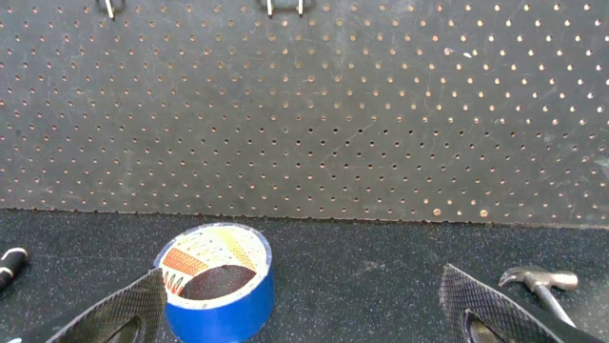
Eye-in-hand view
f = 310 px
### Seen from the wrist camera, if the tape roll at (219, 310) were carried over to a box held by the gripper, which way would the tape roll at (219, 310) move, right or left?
Right.

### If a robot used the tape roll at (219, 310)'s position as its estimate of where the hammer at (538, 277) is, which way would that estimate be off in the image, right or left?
Left.

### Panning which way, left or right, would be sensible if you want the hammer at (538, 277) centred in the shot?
Right.

